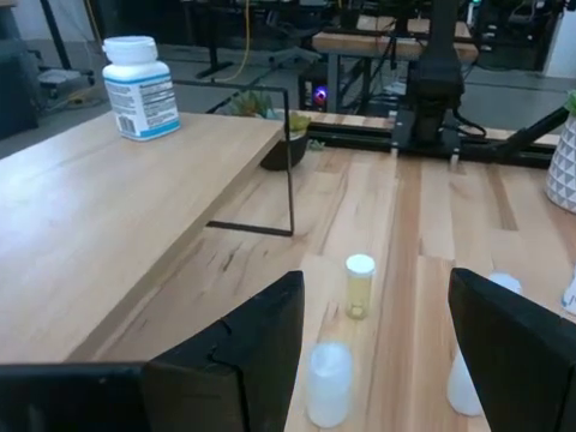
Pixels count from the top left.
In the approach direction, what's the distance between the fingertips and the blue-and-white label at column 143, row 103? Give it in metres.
0.258 metres

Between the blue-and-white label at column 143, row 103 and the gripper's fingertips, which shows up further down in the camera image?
the gripper's fingertips

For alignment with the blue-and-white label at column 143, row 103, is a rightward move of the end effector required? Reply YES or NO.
NO

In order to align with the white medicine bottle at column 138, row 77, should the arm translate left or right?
left

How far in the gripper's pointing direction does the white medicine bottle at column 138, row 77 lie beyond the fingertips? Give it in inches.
10.0 inches

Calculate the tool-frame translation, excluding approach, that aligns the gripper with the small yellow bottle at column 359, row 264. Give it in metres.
0.006 metres right and 0.102 metres down

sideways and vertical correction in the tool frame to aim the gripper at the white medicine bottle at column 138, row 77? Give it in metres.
0.184 metres left and 0.058 metres up

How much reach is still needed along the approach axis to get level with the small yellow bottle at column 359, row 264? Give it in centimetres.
22.1 centimetres

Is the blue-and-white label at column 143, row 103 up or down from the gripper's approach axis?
up

